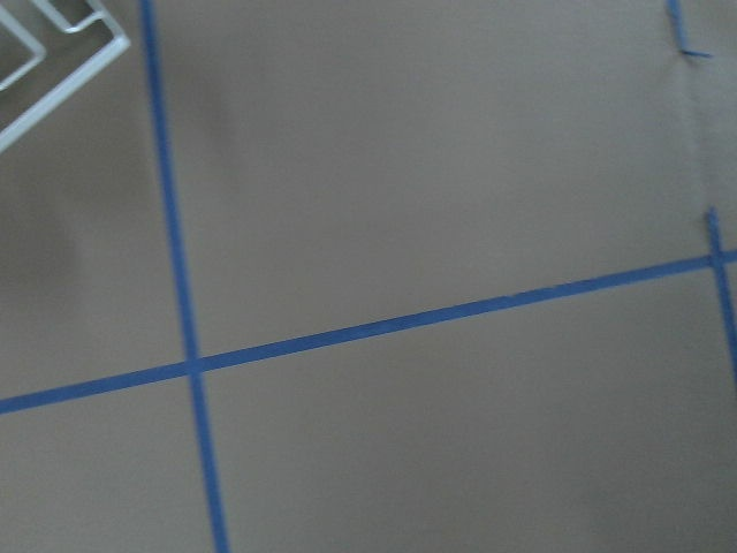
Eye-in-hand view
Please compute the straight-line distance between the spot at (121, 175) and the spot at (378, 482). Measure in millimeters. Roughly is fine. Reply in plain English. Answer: About 283 millimeters, straight-line.
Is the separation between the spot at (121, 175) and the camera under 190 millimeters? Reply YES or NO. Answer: NO.
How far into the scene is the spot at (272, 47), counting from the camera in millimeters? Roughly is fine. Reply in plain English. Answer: Looks like 389 millimeters.
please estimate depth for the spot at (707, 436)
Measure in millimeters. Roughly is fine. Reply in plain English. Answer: Around 401 millimeters.
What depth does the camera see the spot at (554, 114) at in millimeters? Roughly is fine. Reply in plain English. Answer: Roughly 404 millimeters from the viewpoint.
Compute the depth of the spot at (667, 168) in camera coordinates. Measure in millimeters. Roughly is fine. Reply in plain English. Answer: The spot at (667, 168) sits about 410 millimeters away.
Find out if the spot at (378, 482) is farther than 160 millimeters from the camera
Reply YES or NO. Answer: YES.
